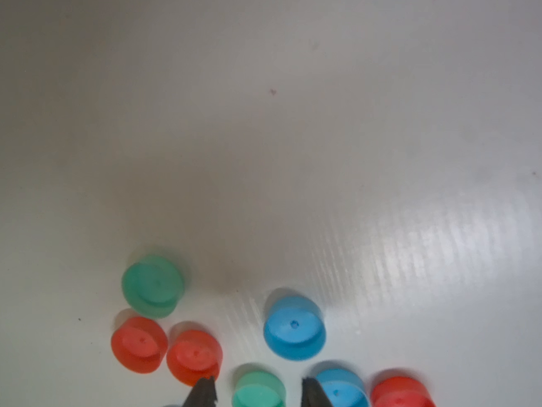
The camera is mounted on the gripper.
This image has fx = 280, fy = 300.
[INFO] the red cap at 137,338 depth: 13.4 cm.
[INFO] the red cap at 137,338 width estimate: 2.6 cm.
